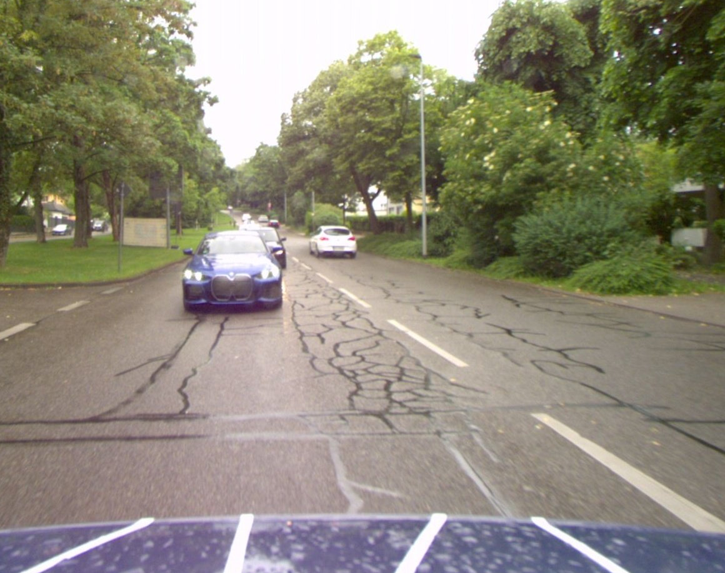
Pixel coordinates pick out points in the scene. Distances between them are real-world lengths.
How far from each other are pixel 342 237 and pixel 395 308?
43.8 ft

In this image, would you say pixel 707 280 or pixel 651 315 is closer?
pixel 651 315

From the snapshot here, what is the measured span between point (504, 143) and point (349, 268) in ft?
22.7

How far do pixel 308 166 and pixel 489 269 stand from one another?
1989 centimetres

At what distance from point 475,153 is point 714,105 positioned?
223 inches

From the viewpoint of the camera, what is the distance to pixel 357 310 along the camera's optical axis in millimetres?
11020

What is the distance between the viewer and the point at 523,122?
17.6 m

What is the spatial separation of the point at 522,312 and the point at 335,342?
4601mm

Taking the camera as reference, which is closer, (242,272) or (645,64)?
(242,272)

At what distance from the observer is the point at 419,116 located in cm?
2754

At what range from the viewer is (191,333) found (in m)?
8.73

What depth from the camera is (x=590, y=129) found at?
23716 millimetres

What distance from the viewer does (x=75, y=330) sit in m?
8.81

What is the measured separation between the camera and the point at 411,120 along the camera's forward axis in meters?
28.2

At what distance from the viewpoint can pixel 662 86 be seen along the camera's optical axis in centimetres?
1775

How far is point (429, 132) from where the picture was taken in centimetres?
2700

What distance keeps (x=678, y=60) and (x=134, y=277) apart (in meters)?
17.4

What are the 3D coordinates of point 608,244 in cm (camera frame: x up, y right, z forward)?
(108, 561, 1504)

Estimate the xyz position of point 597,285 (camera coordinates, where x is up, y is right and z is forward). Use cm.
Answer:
(9, 493, 1394)

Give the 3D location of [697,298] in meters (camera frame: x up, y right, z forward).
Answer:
(-0.15, 6.77, 13.77)

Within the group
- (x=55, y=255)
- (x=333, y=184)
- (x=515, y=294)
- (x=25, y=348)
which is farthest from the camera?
(x=333, y=184)

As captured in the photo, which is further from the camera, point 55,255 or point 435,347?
point 55,255

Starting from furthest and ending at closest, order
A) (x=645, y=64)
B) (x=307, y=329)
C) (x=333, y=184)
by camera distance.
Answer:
(x=333, y=184)
(x=645, y=64)
(x=307, y=329)
